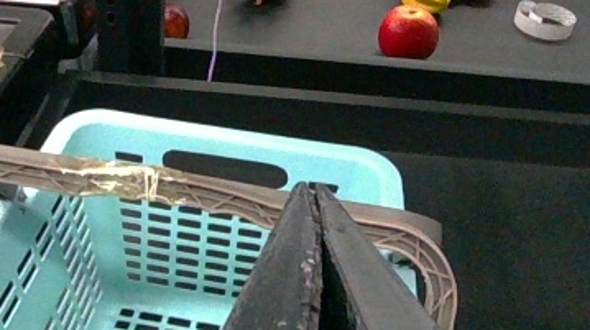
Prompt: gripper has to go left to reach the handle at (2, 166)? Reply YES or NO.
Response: YES.

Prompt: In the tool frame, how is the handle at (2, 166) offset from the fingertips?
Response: Left 13.2 cm, down 13.9 cm and forward 19.0 cm.

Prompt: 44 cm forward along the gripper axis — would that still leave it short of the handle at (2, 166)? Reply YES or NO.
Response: NO.

